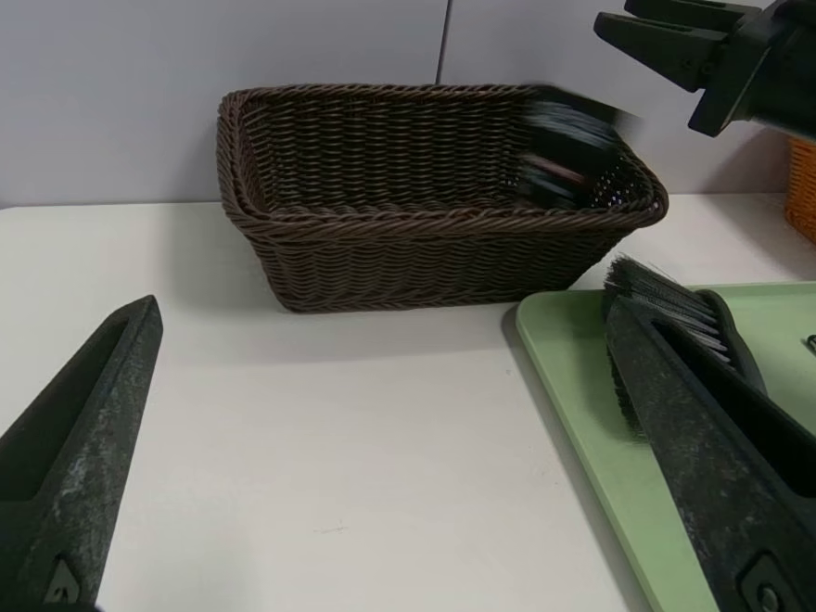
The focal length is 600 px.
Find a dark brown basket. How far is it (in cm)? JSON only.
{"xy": [366, 170], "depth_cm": 52.5}
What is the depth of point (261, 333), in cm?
42.5
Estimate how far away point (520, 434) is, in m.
0.37
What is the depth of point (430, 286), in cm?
42.9
